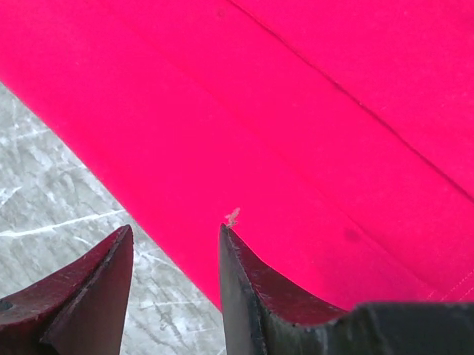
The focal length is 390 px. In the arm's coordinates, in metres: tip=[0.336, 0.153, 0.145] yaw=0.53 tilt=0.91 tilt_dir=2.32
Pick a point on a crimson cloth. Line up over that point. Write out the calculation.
Crimson cloth: pixel (312, 92)
Going straight down, the gripper lands at: (231, 215)
Gap right in the image: about 0.053 m
Gap up in the image: about 0.081 m
Image right, in the arm's axes = (cos(yaw), sin(yaw)) = (cos(0.53), sin(0.53)) = (0.863, 0.506)
Image up, in the arm's axes = (-sin(yaw), cos(yaw)) = (-0.506, 0.863)
Move = gap right * image right + gap up * image up = 0.053 * (0.863, 0.506) + 0.081 * (-0.506, 0.863) = (0.005, 0.097) m
Target = tip + move = (0.336, 0.153) + (0.005, 0.097) = (0.341, 0.250) m
Distance to move = sqrt(0.005^2 + 0.097^2) = 0.097 m
Lined up before the move (within 0.02 m)? 0.097 >= 0.02, so no
